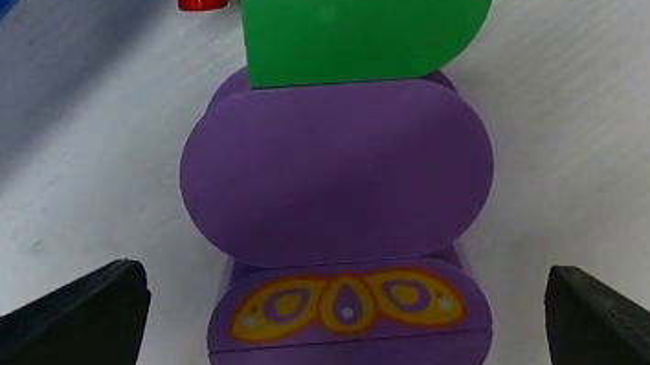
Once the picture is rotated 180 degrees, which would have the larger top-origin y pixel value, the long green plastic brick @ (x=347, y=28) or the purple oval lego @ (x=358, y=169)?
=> The long green plastic brick.
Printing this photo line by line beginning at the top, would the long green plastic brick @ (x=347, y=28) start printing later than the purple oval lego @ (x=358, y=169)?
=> No.
